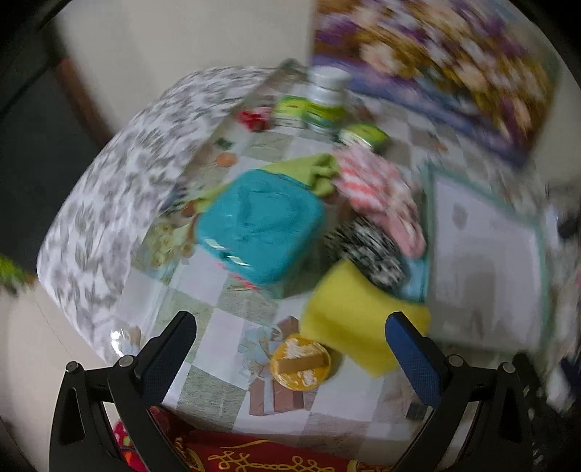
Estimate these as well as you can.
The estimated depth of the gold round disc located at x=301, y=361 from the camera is 181 mm.
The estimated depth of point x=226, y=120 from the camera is 348 mm.
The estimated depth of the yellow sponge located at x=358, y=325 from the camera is 168 mm.
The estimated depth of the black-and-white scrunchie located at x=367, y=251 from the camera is 213 mm.
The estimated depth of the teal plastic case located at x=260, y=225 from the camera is 163 mm.
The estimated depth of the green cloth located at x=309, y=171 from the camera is 278 mm.
